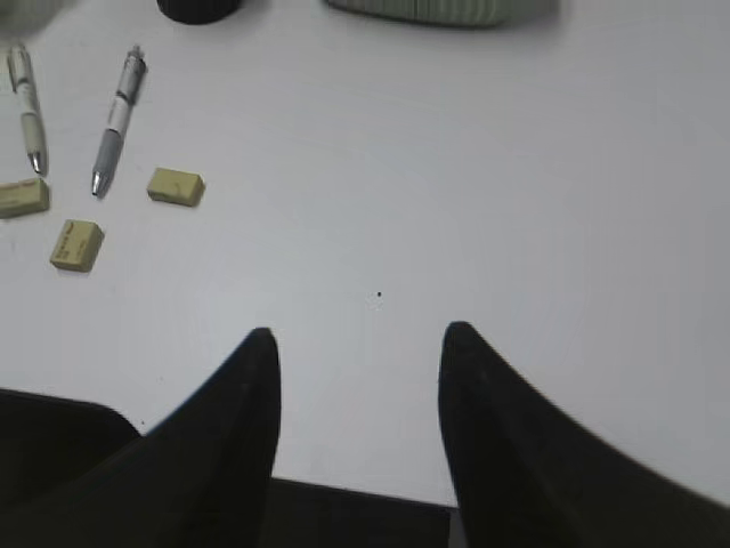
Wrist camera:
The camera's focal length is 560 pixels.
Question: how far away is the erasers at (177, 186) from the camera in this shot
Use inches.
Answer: 15.1

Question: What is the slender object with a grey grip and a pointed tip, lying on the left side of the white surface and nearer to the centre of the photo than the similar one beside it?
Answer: It appears to be a pen with a white and grey barrel.

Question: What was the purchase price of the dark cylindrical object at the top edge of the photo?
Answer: The photo cannot show this.

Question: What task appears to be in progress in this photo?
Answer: Possibly tabletop object sorting or tidying.

